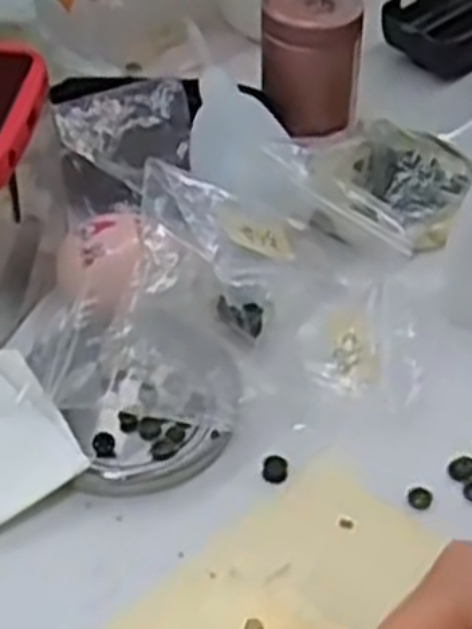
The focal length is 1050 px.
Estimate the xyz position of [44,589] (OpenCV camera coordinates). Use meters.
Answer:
(-0.059, 0.085, 0.325)

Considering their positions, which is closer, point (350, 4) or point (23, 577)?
point (23, 577)

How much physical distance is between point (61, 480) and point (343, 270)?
148 millimetres

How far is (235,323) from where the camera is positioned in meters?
0.400

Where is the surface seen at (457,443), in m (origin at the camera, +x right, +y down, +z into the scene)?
(0.078, 0.045, 0.362)

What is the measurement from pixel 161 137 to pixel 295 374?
132 mm

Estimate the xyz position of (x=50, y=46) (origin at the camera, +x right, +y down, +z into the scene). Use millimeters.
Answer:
(-84, -122, 499)

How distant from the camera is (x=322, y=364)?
39.1 cm

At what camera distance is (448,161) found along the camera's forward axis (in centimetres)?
47.1

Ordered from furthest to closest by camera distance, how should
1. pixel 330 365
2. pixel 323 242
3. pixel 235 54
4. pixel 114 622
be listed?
pixel 235 54, pixel 323 242, pixel 330 365, pixel 114 622

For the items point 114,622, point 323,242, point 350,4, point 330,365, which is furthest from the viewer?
point 350,4

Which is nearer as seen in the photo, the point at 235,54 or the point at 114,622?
the point at 114,622

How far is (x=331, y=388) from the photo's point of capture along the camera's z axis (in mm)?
378

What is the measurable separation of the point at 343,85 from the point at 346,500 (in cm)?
21.0

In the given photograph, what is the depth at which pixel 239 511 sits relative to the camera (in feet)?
1.131

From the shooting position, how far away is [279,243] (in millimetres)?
408

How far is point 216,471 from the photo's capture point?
1.164ft

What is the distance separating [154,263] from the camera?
0.365 metres

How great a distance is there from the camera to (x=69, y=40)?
511 mm

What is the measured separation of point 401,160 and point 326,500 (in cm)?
17.8

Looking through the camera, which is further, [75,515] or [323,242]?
[323,242]

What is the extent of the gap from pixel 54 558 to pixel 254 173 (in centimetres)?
17.5

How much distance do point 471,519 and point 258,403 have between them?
0.085 metres
